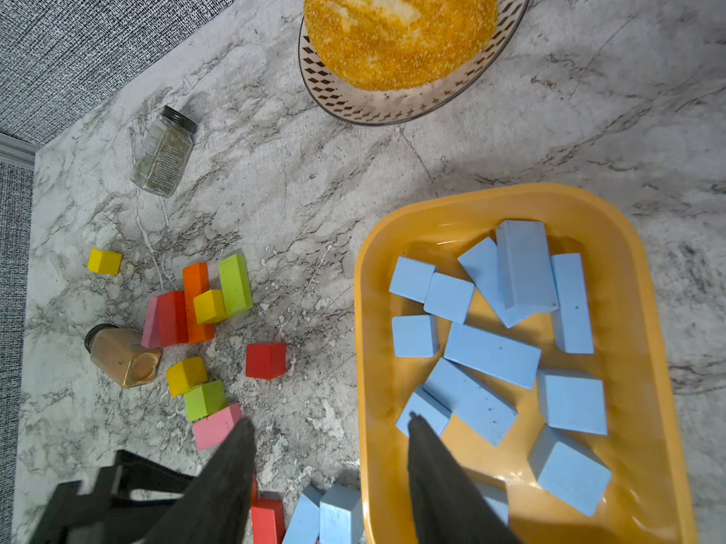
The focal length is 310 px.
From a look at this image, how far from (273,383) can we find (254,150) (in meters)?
0.26

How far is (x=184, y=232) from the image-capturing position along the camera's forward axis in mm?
396

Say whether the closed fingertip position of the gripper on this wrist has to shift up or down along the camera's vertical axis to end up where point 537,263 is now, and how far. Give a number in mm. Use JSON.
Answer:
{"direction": "up", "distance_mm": 54}

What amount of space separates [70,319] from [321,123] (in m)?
0.53

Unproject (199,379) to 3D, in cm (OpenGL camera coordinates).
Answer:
(-19.3, -11.7, -34.2)

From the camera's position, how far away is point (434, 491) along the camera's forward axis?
0.08 metres

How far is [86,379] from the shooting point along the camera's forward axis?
1.441 feet

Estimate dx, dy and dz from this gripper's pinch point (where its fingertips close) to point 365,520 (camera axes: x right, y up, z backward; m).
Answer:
(0.010, -0.107, -0.113)

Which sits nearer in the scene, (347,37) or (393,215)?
(393,215)

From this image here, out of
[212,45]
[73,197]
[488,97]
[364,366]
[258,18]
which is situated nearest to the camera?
[364,366]

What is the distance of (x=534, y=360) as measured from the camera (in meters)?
0.23

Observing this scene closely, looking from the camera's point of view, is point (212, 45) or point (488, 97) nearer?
point (488, 97)

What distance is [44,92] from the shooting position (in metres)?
0.50

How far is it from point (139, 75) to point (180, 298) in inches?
15.57

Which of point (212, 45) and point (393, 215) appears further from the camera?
point (212, 45)

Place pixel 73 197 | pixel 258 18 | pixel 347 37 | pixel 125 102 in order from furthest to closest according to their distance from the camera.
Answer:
pixel 73 197 → pixel 125 102 → pixel 258 18 → pixel 347 37

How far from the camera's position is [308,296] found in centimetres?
31.8

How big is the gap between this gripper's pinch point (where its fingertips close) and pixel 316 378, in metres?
0.22

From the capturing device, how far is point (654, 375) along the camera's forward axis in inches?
6.72

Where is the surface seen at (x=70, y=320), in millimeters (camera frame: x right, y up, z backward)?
(-503, -78, -474)

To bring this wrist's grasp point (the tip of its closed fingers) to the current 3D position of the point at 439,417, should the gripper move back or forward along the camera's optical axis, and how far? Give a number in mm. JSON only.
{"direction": "forward", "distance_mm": 136}

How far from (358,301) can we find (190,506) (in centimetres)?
17.1

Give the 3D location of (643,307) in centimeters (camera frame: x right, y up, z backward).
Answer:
(14.4, -1.7, -17.5)

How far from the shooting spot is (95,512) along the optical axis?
166mm

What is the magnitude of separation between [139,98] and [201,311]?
396mm

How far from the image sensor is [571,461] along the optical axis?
0.670 ft

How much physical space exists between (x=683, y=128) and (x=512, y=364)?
0.19 m
